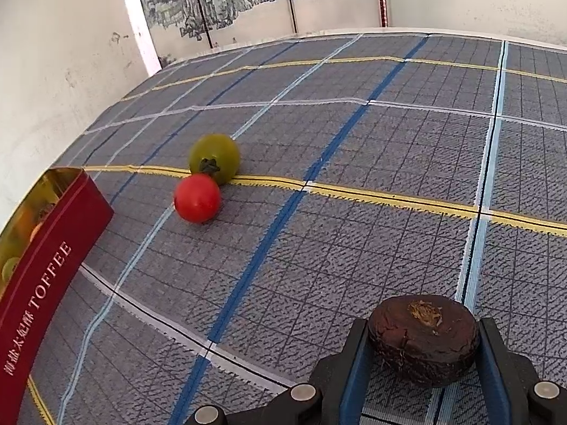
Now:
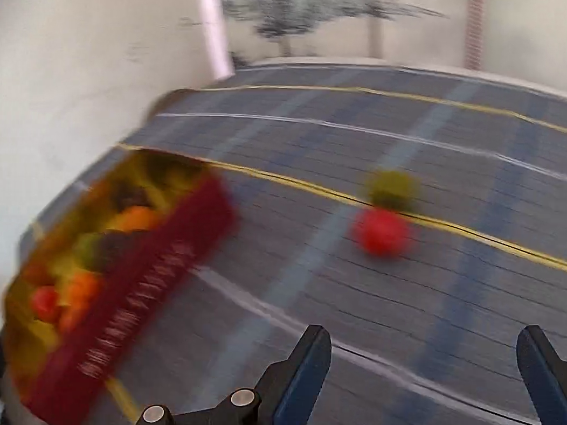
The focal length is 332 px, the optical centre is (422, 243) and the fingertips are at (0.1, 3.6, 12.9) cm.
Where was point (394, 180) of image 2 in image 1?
[208, 145]
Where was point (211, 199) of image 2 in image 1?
[85, 200]
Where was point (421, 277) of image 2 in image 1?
[228, 236]
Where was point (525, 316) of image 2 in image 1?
[327, 265]
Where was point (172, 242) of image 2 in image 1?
[60, 246]
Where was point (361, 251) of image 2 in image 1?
[184, 221]
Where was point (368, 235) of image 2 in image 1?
[182, 204]
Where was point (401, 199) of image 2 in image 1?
[216, 162]
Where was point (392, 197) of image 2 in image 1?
[206, 163]
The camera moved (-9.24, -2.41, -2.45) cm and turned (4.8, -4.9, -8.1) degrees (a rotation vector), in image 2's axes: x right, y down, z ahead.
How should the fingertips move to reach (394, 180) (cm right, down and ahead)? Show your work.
Same point in image 1: (208, 145)
Lens distortion: too large to triangulate
Depth by eye ≈ 21.2 cm
Right of the camera = (x - centre x) · depth / focal length = (394 - 422) · 21.2 / 332 = -1.8 cm
Down from the camera = (y - centre y) · depth / focal length = (180 - 243) · 21.2 / 332 = -4.0 cm
From the fingertips = (right, down, depth) - fingertips = (-1.8, -4.0, 21.2) - (0.1, 3.6, 12.9) = (-1.9, -7.6, 8.3) cm
Would the fingertips close on that exact spot? no
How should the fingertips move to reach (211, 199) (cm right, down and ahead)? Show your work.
Same point in image 1: (85, 200)
Lens distortion: too large to triangulate
Depth by eye ≈ 19.6 cm
Right of the camera ≈ -14.7 cm
Down from the camera ≈ -3.1 cm
From the fingertips = (right, down, depth) - fingertips = (-14.7, -3.1, 19.6) - (0.1, 3.6, 12.9) = (-14.8, -6.7, 6.7) cm
Would the fingertips close on that exact spot? no
